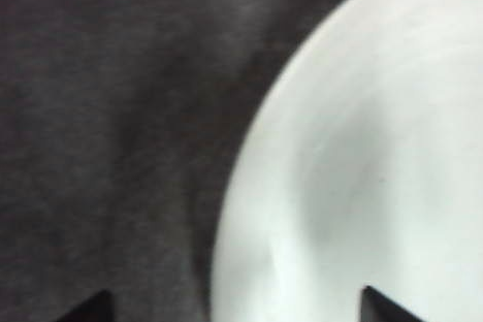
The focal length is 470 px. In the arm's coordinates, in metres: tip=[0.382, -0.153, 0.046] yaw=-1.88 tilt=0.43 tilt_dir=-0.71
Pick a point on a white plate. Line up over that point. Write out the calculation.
White plate: pixel (398, 167)
Going straight down, the gripper lands at: (239, 300)
Offset right in the image ≈ 0.055 m
Offset up in the image ≈ 0.038 m
Image right, in the arm's axes = (cos(yaw), sin(yaw)) = (cos(-1.88), sin(-1.88)) = (-0.304, -0.953)
Image up, in the arm's axes = (-sin(yaw), cos(yaw)) = (0.953, -0.304)
Move = offset right · image right + offset up · image up = 0.055 · (-0.304, -0.953) + 0.038 · (0.953, -0.304) = (0.019, -0.064) m
Goal = tip + move = (0.382, -0.153) + (0.019, -0.064) = (0.401, -0.217) m
Length of the move = √(0.019² + (-0.064)²) = 0.067 m
Lined up to begin with (within 0.02 m)? 0.067 ≥ 0.02, so no
